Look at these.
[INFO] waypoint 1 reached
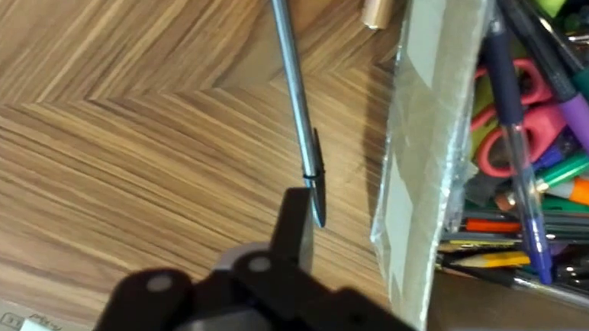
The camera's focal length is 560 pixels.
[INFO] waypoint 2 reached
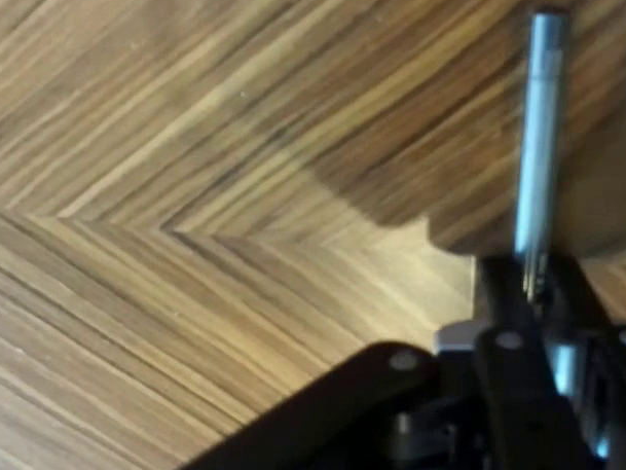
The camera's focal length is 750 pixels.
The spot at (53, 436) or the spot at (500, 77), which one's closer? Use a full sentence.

Between the spot at (500, 77) and the spot at (53, 436), the one that comes first in depth is the spot at (500, 77).

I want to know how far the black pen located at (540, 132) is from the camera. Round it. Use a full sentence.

The black pen located at (540, 132) sits 14 cm from the camera.

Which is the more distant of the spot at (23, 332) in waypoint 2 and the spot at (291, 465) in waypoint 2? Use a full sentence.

Given the spot at (23, 332) in waypoint 2 and the spot at (291, 465) in waypoint 2, the farther one from the lens is the spot at (23, 332) in waypoint 2.

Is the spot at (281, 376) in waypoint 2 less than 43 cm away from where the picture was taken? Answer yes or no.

yes

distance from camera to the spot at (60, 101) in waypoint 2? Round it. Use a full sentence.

In camera coordinates, the spot at (60, 101) in waypoint 2 has a depth of 16 cm.

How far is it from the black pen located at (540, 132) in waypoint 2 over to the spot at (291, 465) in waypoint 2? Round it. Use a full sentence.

The distance from the black pen located at (540, 132) in waypoint 2 to the spot at (291, 465) in waypoint 2 is 8 cm.

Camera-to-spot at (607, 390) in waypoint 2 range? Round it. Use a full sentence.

The spot at (607, 390) in waypoint 2 appears at a camera distance of 12 cm.

